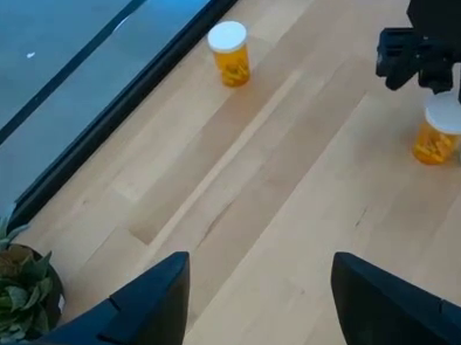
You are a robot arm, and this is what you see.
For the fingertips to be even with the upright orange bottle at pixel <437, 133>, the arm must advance 27 centimeters.
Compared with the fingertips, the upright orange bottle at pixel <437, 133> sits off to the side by 19 centimeters to the right.
